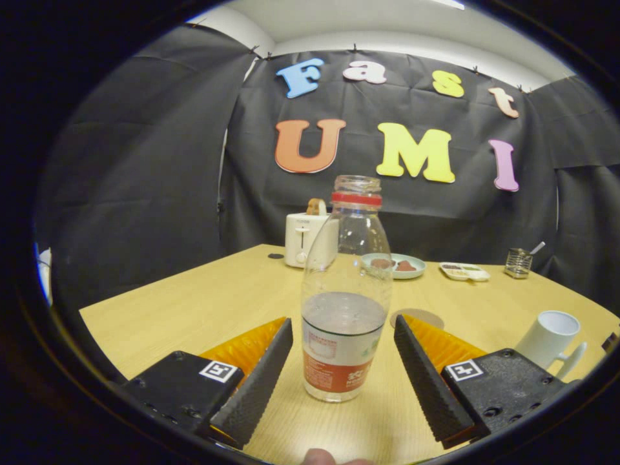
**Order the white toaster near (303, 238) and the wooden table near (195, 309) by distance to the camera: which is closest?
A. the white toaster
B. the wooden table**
B

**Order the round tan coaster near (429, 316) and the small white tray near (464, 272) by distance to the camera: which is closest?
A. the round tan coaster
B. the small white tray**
A

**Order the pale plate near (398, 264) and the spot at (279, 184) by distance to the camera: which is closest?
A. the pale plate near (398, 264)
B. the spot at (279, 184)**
A

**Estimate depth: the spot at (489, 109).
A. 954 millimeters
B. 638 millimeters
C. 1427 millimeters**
B

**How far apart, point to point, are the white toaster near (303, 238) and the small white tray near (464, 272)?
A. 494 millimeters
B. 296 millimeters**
A

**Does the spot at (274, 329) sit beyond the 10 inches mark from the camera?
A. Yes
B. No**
B

